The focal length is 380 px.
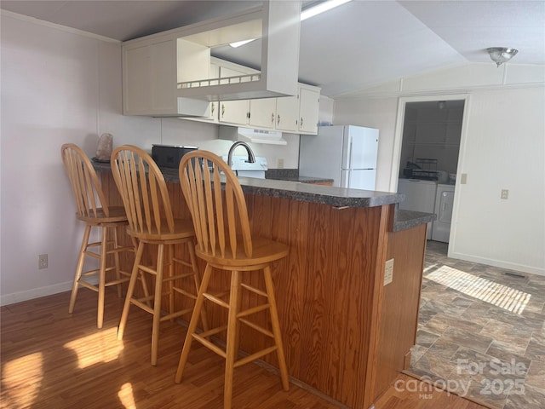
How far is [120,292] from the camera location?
9.48ft

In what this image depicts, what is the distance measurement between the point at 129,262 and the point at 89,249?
1.53 feet

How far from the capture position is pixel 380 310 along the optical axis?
169cm

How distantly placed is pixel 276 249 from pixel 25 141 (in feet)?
6.79

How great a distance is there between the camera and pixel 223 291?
2051 mm

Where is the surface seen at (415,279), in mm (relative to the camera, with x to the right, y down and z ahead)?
(768, 406, 2031)

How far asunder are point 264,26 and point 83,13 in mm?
1326

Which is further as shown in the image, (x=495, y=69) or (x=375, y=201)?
(x=495, y=69)

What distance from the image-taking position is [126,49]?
3061 mm

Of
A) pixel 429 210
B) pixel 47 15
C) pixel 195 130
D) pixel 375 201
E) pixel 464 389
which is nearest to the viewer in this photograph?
pixel 375 201

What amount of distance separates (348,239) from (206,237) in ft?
2.08

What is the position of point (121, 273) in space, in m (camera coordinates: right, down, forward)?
(-1.20, 0.55, 2.99)

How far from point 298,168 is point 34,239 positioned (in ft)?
10.7

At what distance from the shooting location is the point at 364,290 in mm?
1657

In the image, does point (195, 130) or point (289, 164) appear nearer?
point (195, 130)

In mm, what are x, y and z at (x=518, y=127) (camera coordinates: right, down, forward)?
(2734, -858, 4199)

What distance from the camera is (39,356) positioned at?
2.06m

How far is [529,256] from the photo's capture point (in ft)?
13.9

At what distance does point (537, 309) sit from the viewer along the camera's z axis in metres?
3.18

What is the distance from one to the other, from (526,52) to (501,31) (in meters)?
0.83

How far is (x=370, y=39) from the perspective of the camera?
3.58 metres

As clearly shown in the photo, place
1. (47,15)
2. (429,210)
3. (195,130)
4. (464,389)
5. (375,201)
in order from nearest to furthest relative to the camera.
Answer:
(375,201) < (464,389) < (47,15) < (195,130) < (429,210)

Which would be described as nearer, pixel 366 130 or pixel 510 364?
pixel 510 364
